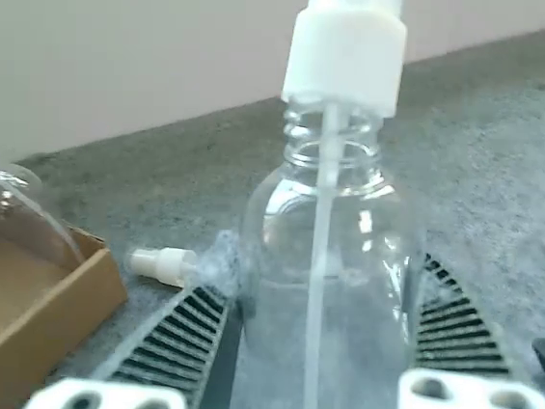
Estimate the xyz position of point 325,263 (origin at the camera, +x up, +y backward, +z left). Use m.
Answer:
(-0.012, -0.085, -0.010)

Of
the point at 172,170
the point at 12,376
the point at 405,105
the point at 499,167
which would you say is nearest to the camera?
the point at 12,376

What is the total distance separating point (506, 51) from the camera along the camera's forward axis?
1.677 ft

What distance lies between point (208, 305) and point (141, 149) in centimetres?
33.4

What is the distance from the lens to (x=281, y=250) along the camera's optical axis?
0.287 ft

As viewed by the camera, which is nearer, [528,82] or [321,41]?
[321,41]

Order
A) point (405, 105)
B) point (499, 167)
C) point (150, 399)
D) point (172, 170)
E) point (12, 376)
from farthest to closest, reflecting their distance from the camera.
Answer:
1. point (405, 105)
2. point (172, 170)
3. point (499, 167)
4. point (12, 376)
5. point (150, 399)

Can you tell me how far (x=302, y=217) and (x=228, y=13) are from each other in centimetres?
37.4

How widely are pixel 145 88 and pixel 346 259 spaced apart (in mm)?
379

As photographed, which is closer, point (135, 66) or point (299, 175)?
point (299, 175)

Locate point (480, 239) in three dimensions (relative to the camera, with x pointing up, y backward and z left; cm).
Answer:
(-2.2, -27.5, -13.1)

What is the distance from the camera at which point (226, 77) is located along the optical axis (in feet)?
1.445

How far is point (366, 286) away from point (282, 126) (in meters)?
0.340

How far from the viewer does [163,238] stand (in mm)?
305

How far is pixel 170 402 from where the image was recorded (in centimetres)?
7.2

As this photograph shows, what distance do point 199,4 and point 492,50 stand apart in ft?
1.152

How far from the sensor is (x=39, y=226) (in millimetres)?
225

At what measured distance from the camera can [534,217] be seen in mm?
286

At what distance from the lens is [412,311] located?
0.094m

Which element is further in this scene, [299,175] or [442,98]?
[442,98]

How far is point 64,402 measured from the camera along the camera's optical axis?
74 millimetres

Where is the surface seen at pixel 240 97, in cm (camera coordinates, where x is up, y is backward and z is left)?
(11.2, -45.7, 3.3)

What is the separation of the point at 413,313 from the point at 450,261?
187 mm
